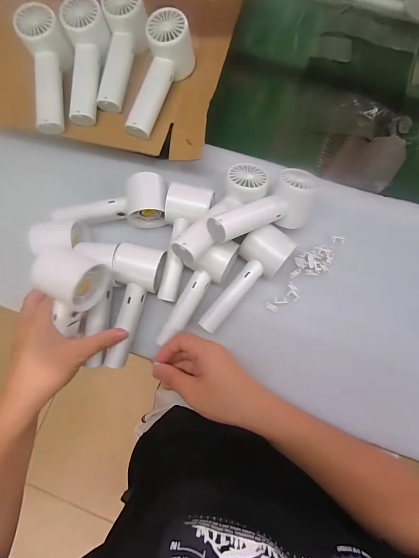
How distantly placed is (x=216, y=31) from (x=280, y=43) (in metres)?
0.138

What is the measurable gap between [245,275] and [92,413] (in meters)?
1.032

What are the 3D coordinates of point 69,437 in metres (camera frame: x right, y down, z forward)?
(-0.509, 0.575, 1.030)

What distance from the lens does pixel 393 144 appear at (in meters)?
0.395

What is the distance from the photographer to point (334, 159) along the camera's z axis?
431 mm

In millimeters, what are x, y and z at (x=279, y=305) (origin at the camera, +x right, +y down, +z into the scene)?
(95, 36, 387)

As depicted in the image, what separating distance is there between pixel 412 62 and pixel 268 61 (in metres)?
0.238

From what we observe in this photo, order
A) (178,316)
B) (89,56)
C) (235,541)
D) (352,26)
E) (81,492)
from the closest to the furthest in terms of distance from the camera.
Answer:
(235,541) < (178,316) < (89,56) < (352,26) < (81,492)

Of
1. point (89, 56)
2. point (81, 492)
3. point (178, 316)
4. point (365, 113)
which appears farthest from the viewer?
point (81, 492)

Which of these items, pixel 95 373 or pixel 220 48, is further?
pixel 95 373

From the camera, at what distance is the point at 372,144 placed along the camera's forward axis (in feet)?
1.332

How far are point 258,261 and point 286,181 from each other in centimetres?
10.3

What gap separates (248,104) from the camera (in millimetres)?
466

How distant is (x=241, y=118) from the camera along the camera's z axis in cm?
46.1

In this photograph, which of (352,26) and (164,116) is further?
(352,26)

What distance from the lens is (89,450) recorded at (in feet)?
3.427

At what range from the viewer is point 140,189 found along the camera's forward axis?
15.03 inches

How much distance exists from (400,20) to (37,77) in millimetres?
595

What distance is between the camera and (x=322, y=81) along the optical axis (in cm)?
47.2

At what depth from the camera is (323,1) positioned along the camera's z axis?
50.1 centimetres

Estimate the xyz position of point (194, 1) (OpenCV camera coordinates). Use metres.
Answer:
(-0.023, -0.422, 0.441)

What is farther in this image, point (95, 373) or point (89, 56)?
point (95, 373)

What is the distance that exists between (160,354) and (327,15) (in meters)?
0.627
